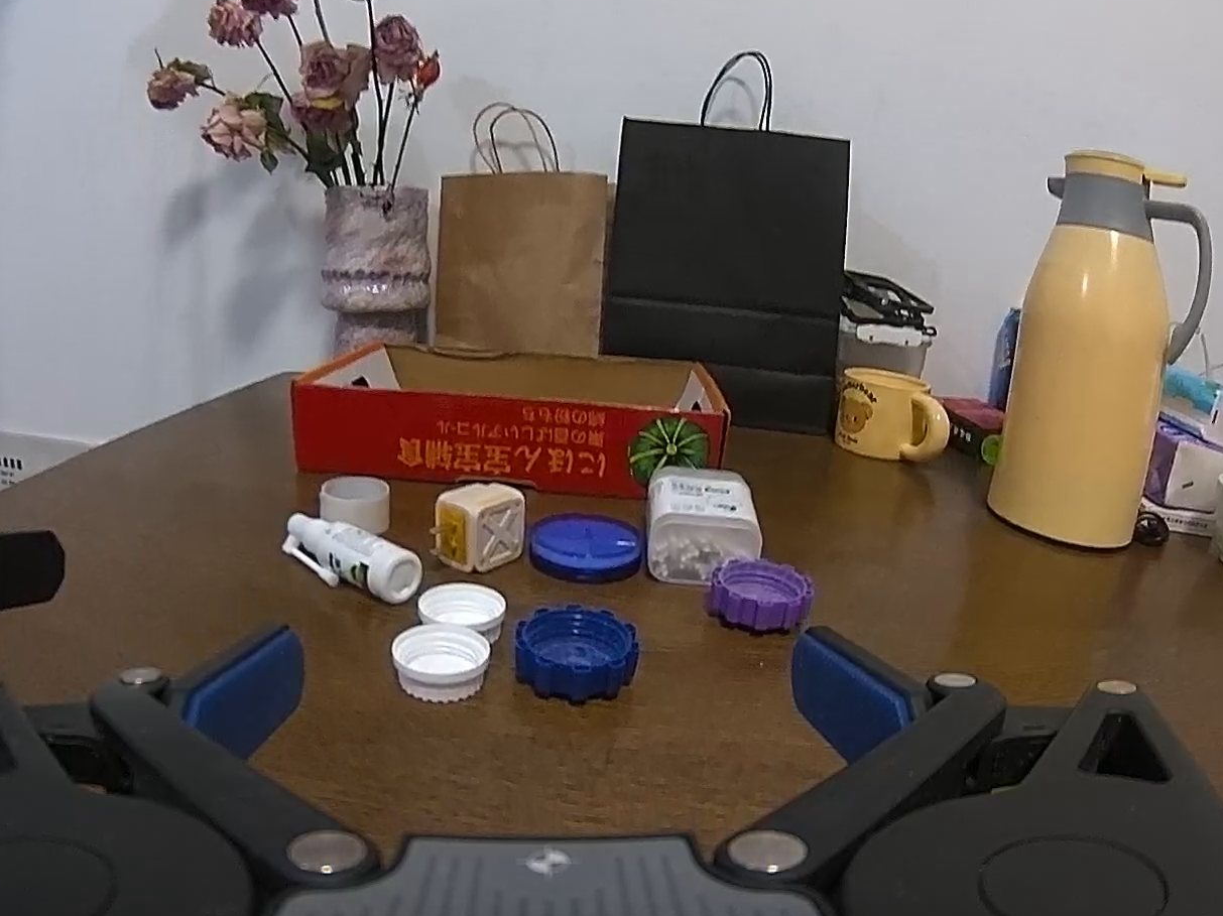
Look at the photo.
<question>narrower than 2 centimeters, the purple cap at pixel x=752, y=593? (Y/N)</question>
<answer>N</answer>
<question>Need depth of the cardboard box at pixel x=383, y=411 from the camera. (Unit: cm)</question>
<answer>54.8 centimeters</answer>
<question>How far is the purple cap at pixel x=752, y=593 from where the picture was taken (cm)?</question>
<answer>36.6 centimeters</answer>
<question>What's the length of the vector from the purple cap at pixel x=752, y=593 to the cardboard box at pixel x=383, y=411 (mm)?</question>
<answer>307 millimeters</answer>
